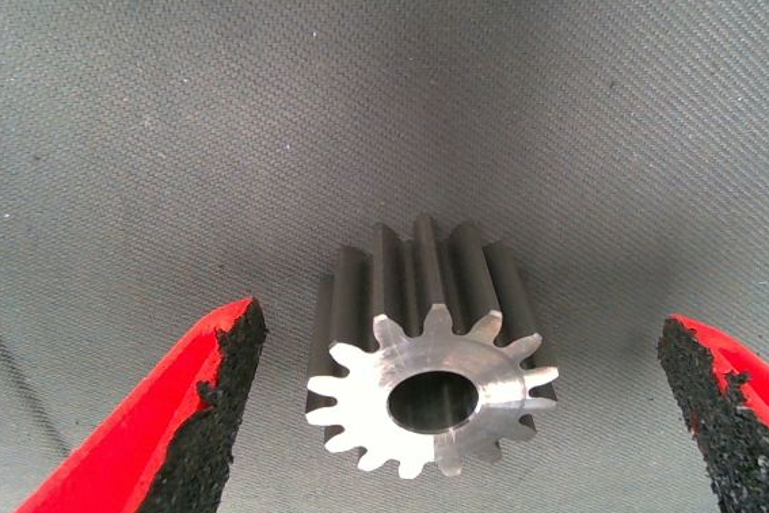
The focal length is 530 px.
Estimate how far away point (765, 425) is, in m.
0.067
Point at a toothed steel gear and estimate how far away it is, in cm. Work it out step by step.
Pixel: (430, 364)
Edge pixels: (312, 340), (550, 355)
Apparent size = √((550 − 312)² + (355 − 340)²) = 238 px
True size ≈ 3.8 cm
Distance from the camera = focal length × true size ÷ apparent size = 530 × 3.8 ÷ 238 = 8.5 cm
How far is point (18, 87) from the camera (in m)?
0.080
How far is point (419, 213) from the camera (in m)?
0.097
